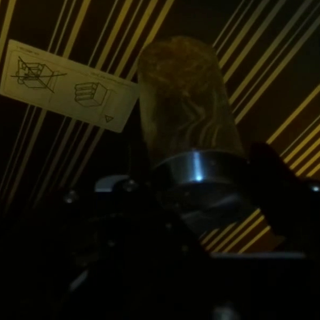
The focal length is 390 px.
**Question:** how long is the white label at (70, 86) actually, not in the image
[1] 21 centimetres
[2] 10 centimetres
**Answer:** [2]

**Question:** Tell me the distance from the camera to the white label at (70, 86).
[1] 15 centimetres
[2] 29 centimetres
**Answer:** [2]

